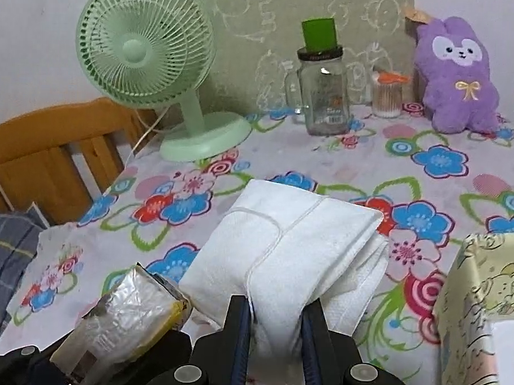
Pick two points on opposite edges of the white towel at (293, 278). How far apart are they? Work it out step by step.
True size: about 7.1 cm
Endpoints: (214, 230), (360, 319)
Size in pixels = sqrt((360 - 214)^2 + (319 - 230)^2) = 171 px
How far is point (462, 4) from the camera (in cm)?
48.1
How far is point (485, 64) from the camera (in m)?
0.46
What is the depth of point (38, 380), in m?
0.10
